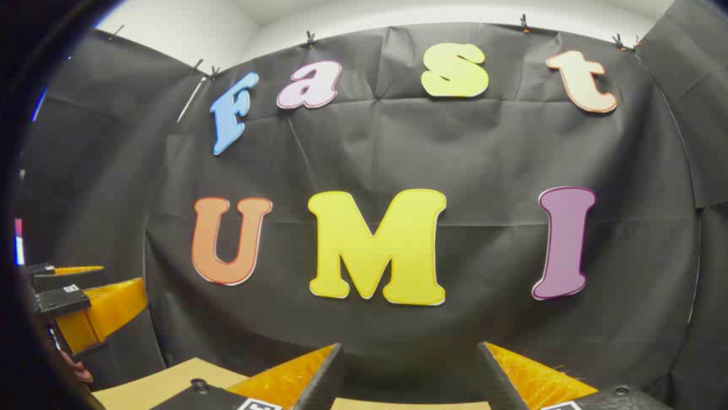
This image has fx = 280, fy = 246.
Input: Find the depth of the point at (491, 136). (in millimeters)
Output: 625 mm
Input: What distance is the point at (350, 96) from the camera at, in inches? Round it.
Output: 31 in
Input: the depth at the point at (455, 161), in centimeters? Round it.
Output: 63 cm
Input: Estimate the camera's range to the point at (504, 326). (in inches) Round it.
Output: 21 in
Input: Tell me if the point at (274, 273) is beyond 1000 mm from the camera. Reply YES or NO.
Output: NO
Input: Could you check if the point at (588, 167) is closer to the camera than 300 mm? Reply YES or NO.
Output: NO
